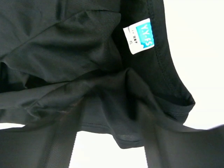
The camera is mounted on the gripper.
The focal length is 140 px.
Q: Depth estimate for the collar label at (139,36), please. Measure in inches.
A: 5.1in.
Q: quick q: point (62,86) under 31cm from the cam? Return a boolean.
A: True
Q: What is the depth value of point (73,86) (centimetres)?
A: 15.8cm.
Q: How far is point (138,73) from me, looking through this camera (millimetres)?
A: 147mm.
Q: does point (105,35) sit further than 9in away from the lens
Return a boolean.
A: False
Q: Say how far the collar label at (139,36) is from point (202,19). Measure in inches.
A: 2.0in.
